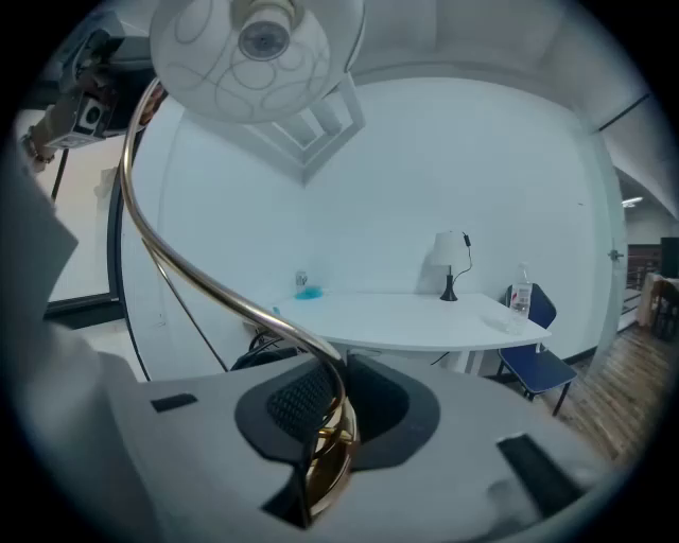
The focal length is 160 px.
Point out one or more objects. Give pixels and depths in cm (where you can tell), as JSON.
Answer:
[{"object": "shade", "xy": [255, 53]}, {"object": "table", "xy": [424, 317], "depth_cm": 58.7}]

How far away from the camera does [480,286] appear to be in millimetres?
807

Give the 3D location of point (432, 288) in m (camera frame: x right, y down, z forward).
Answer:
(0.570, 0.120, 0.915)

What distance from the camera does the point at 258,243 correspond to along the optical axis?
765 millimetres

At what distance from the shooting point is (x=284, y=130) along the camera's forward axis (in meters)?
0.90

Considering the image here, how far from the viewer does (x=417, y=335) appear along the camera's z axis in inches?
18.15

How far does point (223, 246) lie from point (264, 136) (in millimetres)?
735

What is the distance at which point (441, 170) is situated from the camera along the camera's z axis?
0.82 metres

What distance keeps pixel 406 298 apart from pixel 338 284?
46.1cm

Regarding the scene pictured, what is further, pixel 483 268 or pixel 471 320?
pixel 483 268

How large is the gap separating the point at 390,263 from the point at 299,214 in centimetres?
71.3

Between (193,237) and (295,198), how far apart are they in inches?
28.66

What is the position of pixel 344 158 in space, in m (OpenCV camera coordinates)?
(0.025, -0.803, 1.019)

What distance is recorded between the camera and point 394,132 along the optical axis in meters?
0.89

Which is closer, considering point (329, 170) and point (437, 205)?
point (437, 205)

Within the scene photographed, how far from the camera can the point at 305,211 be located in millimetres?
1149

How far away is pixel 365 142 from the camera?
0.96 m

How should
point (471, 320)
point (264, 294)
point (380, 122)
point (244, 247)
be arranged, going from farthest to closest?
point (380, 122), point (264, 294), point (244, 247), point (471, 320)
